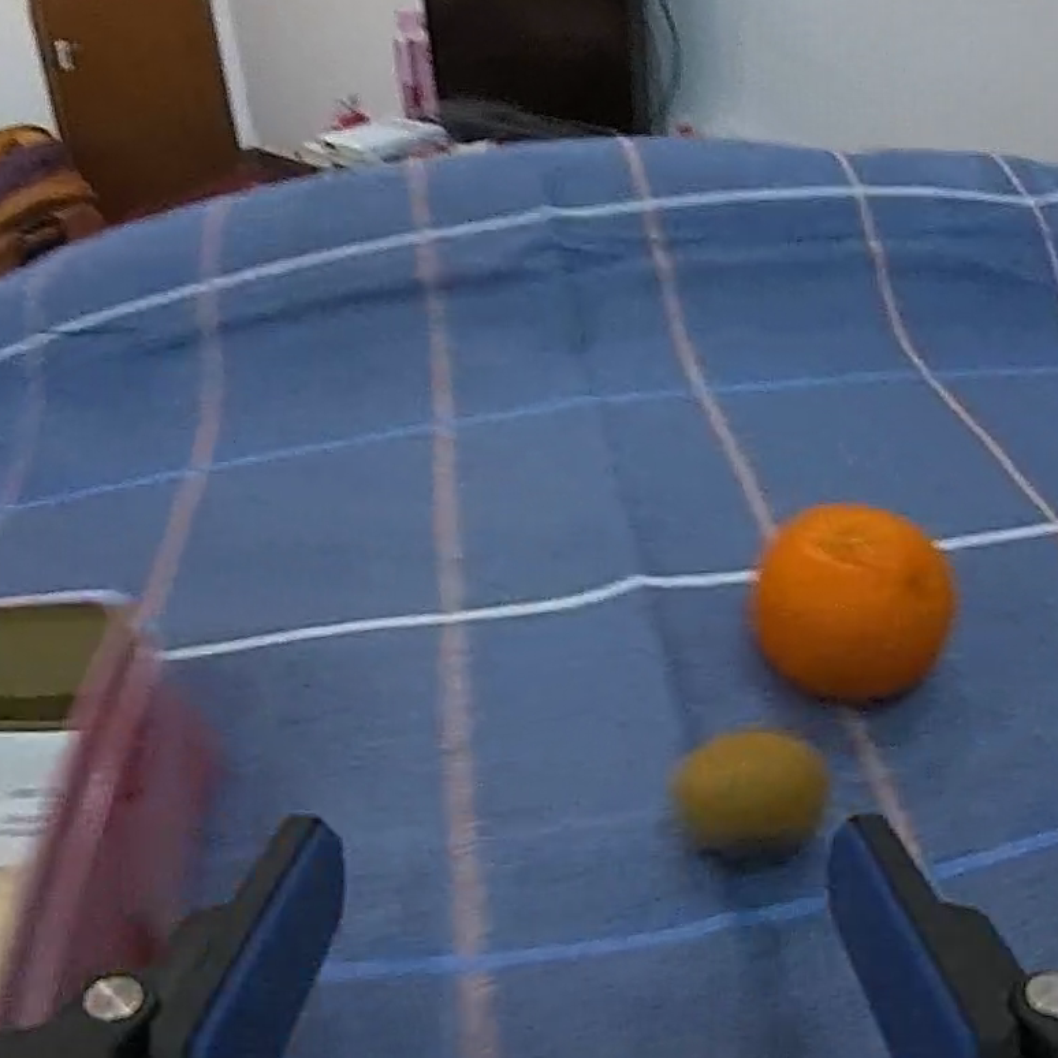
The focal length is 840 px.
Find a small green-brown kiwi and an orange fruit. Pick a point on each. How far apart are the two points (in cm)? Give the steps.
Small green-brown kiwi: pixel (745, 790), depth ~ 15.0 cm
Orange fruit: pixel (852, 606), depth ~ 16.9 cm
Offset across the image ~ 4.3 cm
Depth offset = 16.9 - 15.0 = 1.9 cm
Straight-line distance = sqrt(offset across the image**2 + depth offset**2) = sqrt(4.3**2 + 1.9**2) = 4.7 cm
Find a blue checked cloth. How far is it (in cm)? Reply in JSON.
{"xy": [435, 464], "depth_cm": 25.9}
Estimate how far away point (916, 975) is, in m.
0.08
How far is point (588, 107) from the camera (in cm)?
142.9
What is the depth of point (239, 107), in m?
3.39
